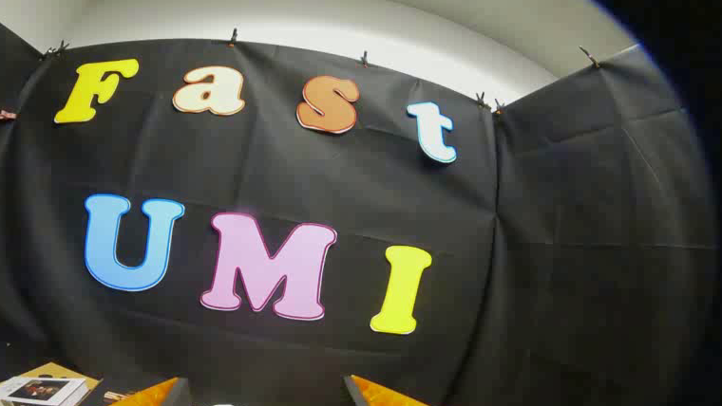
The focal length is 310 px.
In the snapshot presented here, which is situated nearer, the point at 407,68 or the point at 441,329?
the point at 441,329

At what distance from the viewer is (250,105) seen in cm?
94.5

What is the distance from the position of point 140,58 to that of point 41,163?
0.61 meters

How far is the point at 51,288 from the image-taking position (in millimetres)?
564

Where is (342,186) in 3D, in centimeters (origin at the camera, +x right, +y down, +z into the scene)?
(-5.5, -5.9, 97.2)

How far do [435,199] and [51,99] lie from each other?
1.57 m

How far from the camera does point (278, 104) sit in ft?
3.22

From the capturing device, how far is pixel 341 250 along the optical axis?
91.2 centimetres

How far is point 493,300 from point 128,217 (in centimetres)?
125.1

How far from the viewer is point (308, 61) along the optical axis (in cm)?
108.7

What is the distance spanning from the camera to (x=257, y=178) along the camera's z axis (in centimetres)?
88.8

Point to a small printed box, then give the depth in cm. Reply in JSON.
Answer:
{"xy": [46, 396], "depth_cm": 24.4}

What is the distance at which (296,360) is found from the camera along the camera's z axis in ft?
2.54

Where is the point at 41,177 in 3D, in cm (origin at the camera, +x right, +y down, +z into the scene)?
(-105.7, -17.5, 64.9)

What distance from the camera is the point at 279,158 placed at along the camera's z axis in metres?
0.93

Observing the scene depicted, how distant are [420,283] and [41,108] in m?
1.65
